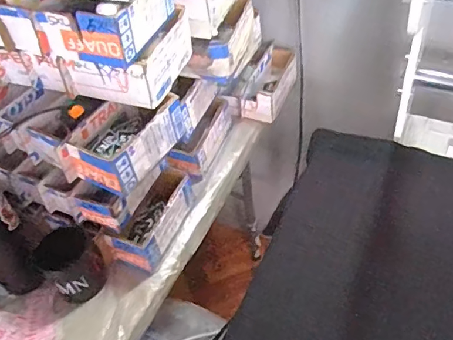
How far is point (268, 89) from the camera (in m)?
0.971
